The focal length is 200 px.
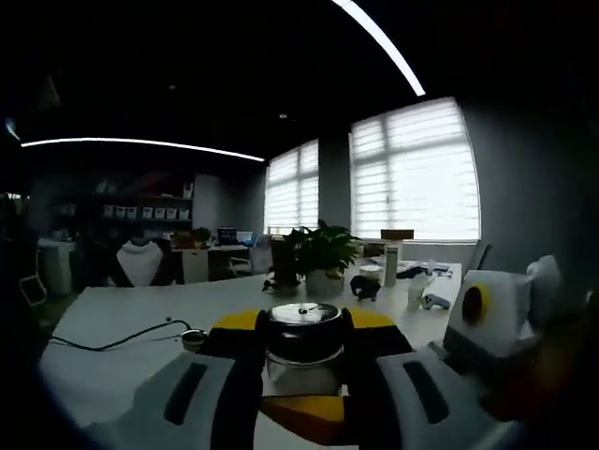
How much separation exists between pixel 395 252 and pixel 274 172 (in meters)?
3.67

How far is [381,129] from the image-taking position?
7.679 ft

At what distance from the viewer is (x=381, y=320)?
0.266ft

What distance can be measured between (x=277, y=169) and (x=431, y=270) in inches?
145.51

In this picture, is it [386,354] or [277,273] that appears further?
[277,273]

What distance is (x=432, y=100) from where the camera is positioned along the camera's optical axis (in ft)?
5.64

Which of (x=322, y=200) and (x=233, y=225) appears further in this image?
(x=233, y=225)

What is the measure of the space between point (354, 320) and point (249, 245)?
11.349 ft

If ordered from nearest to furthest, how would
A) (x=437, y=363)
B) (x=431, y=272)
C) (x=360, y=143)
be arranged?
(x=437, y=363) < (x=431, y=272) < (x=360, y=143)

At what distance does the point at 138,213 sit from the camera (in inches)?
134.24

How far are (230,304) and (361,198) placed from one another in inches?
89.31

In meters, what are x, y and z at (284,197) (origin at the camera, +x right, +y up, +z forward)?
(-0.408, 0.512, 3.901)

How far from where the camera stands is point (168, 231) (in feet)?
12.83

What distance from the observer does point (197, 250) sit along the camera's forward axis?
249.1 cm

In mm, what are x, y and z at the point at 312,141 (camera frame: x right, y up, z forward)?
(121, 1459, 3300)

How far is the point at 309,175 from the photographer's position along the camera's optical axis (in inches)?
133.82

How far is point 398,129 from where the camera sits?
7.040 feet

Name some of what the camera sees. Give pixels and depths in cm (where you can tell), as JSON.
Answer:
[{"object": "thin black cable", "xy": [104, 348]}, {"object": "white pot", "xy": [325, 281], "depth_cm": 89.5}, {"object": "shiny metal lid", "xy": [301, 345], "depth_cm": 8.0}]
